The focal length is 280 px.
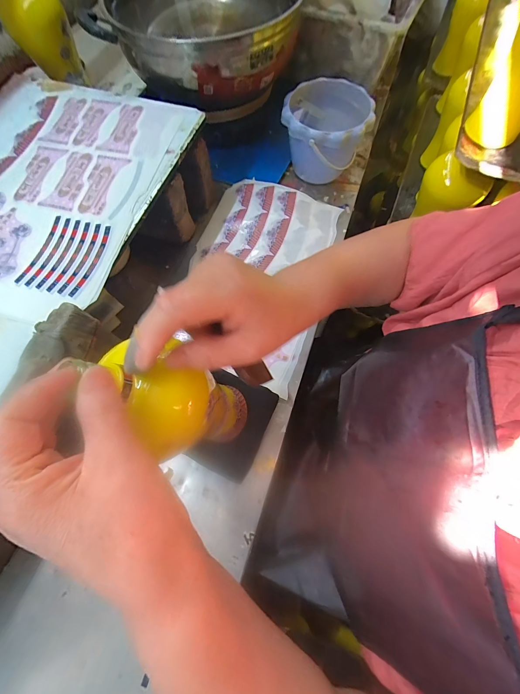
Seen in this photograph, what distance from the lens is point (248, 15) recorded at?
573 mm

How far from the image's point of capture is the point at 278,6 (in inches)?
22.58

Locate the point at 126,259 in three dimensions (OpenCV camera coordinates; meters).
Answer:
(-0.240, -0.157, 0.495)

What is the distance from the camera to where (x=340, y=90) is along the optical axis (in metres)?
0.514

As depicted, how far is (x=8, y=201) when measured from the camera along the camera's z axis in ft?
1.300

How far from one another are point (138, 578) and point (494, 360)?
9.88 inches

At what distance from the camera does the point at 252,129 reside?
0.607 meters

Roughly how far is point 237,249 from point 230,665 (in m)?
0.507

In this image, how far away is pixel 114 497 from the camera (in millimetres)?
134

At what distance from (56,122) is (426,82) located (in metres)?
1.111

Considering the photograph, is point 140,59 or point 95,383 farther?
point 140,59

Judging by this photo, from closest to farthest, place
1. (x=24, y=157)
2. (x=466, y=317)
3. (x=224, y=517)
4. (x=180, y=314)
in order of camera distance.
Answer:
(x=180, y=314)
(x=466, y=317)
(x=224, y=517)
(x=24, y=157)

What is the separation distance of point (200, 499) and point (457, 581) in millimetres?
300

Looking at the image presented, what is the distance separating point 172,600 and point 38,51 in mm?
828

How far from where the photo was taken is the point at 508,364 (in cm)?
18.6

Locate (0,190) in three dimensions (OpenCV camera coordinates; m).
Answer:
(-0.379, -0.228, 0.403)

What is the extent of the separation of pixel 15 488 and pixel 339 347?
501mm

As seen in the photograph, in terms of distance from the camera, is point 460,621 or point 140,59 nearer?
point 460,621

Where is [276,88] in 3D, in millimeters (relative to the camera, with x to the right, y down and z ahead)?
(36, -563, 600)

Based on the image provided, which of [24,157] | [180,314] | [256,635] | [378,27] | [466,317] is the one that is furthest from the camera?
[378,27]

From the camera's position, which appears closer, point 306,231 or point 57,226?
point 57,226

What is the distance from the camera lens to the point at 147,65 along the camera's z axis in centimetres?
44.5

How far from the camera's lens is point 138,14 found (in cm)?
60.8
